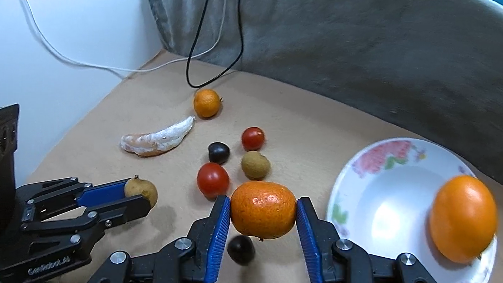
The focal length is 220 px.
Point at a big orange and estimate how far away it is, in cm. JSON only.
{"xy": [262, 207], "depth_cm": 11.2}
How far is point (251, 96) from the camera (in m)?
0.297
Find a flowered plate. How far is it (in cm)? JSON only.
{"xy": [383, 194], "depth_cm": 17.5}
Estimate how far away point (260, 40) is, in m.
0.282
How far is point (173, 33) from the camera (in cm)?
37.7
